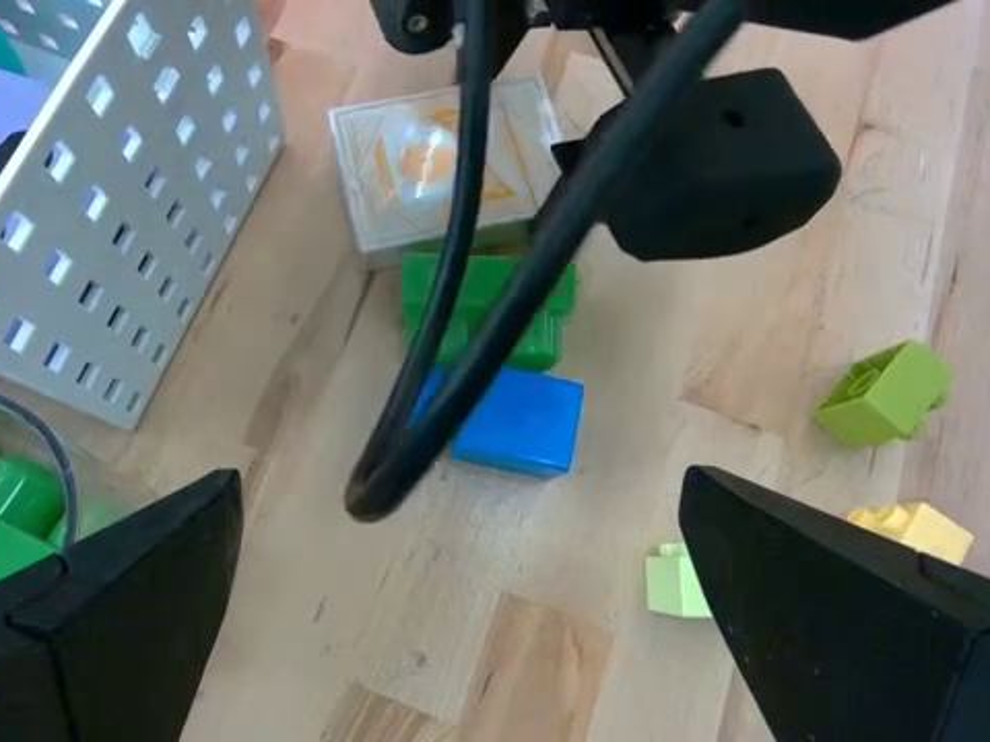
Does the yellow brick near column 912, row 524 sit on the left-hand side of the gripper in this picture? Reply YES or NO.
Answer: NO.
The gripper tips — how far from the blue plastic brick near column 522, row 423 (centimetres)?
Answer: About 12.1 centimetres.
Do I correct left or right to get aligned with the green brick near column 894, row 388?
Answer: Right.
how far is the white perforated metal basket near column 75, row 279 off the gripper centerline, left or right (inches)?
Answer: Left: 4.0 inches.
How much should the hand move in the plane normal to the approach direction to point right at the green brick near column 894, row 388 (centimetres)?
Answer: Right: 16.1 centimetres, then down: 2.8 centimetres.
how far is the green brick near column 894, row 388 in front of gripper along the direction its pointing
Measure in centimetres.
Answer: About 12.2 centimetres.
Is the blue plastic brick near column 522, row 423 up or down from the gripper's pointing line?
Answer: Down.
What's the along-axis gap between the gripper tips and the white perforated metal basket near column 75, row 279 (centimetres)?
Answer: About 8.3 centimetres.
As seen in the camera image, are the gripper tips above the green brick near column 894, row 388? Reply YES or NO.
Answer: NO.
